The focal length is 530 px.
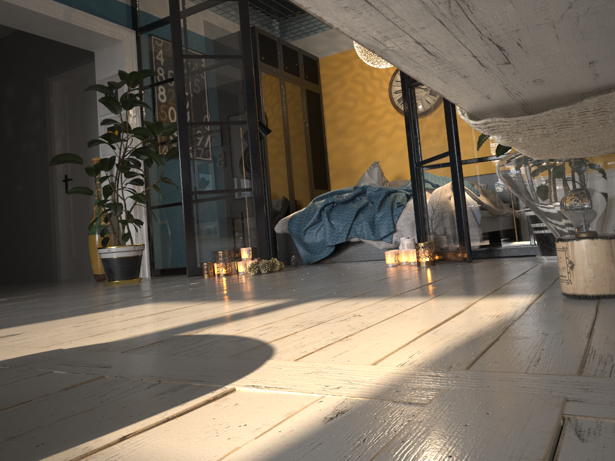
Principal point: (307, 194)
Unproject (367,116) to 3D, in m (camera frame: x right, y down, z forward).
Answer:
(0.77, -0.99, 6.77)

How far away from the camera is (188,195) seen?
4.16 metres

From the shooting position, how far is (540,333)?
104 centimetres

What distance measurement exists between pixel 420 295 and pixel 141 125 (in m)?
3.93

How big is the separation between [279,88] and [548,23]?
19.6ft

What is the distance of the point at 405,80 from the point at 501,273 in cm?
176

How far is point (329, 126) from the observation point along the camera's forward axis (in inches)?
278

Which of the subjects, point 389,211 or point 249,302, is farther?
point 389,211

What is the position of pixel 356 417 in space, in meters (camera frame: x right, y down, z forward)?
(0.06, 0.28, 0.66)

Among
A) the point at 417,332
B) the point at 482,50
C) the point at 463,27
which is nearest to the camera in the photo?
the point at 463,27

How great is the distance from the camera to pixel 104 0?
16.1 feet

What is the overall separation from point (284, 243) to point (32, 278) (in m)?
3.24

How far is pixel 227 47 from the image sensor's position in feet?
14.3

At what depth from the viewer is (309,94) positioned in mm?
6791

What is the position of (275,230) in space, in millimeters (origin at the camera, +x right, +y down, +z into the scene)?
(-287, 327, 4828)

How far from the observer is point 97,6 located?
4.83 m

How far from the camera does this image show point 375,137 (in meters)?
6.71

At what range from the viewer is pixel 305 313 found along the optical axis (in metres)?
1.60

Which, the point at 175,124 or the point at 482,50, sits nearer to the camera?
the point at 482,50

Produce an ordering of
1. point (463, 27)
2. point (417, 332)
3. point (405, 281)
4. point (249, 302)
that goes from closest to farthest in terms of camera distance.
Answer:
point (463, 27), point (417, 332), point (249, 302), point (405, 281)

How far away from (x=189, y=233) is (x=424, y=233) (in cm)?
179

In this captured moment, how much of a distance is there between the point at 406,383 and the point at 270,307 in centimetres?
112

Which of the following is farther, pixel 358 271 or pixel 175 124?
pixel 175 124
